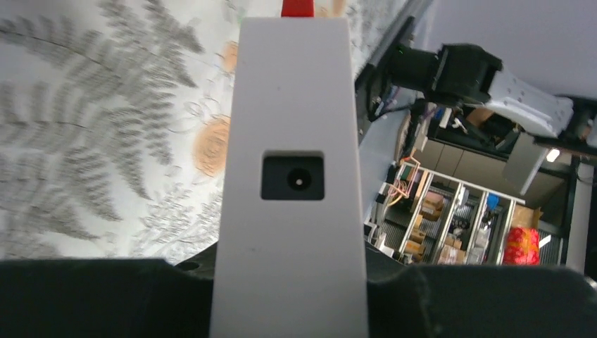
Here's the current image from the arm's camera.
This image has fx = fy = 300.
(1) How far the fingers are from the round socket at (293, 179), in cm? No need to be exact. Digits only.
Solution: 8
